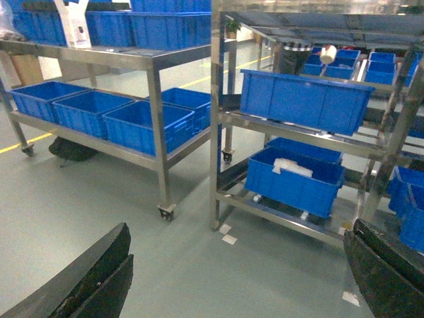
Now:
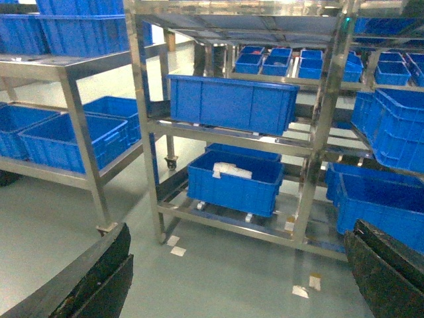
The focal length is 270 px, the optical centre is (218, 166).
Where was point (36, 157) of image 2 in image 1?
[114, 137]
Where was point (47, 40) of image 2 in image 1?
[134, 34]
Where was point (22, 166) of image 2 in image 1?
[102, 144]
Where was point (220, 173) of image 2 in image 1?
[281, 169]
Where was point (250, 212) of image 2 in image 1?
[306, 211]
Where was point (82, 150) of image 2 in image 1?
[156, 134]
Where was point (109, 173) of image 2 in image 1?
[175, 158]
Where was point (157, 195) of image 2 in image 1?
[217, 182]
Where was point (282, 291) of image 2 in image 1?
[331, 294]
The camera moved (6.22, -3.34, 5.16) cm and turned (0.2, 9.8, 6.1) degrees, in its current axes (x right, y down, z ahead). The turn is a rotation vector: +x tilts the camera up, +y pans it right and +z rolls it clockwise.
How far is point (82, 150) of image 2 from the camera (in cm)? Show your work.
Match in image 1: (156, 134)
Lens distortion: small
With the camera's turn undone = (156, 134) rotated by (-0.2, -9.8, -6.1) degrees = (102, 143)
Parallax in x = 102 − 82 = 20 px
Pixels from centre = 102 − 218 = -116 px
Depth = (focal length × move right − pixels from centre × move ahead) ÷ parallax = (270 × 6.22 − (-116) × 5.16) ÷ 20 = (1679.4 − (-598.56)) ÷ 20 = 2277.96 ÷ 20 = 113.9 cm
